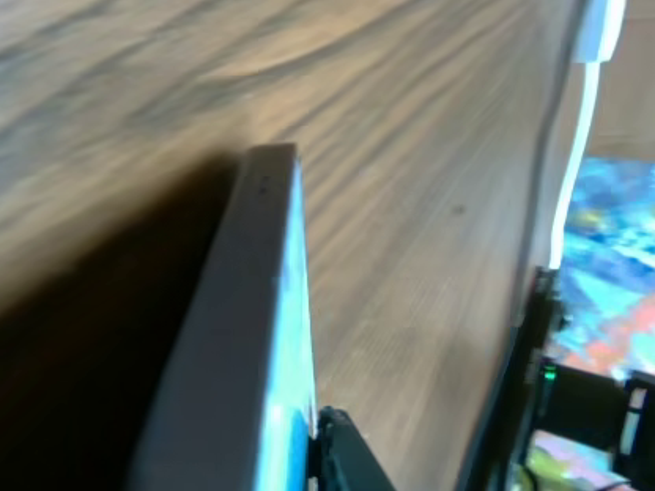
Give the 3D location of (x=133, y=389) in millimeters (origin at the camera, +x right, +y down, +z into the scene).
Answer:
(-29, 22, 73)

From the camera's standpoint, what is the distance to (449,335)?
0.258m

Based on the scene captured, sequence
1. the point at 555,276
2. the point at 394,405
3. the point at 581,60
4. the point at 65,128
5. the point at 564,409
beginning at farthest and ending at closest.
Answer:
the point at 555,276, the point at 581,60, the point at 564,409, the point at 394,405, the point at 65,128

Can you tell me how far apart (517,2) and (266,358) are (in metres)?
0.249

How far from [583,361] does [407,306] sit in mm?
1142

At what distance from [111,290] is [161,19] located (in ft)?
0.121

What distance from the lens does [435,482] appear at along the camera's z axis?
0.986ft

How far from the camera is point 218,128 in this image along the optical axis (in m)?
0.080

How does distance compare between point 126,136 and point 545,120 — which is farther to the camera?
point 545,120

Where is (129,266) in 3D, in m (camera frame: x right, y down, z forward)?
(-0.028, 0.003, 0.069)

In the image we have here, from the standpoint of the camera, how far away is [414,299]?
0.631ft

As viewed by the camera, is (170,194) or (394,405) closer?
(170,194)

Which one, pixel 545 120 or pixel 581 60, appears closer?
pixel 545 120

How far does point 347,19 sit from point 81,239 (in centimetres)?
7.7

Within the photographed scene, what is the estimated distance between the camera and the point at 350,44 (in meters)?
0.114

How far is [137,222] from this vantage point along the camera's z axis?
0.225 ft

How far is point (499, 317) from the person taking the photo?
1.313ft

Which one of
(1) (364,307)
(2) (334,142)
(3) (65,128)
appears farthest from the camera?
(1) (364,307)

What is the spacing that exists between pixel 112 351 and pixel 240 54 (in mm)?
50

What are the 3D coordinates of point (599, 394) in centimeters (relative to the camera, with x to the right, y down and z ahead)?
(21.7, 12.1, 44.0)

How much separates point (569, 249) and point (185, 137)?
1.082 m

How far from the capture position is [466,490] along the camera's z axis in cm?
40.3

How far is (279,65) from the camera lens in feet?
0.301
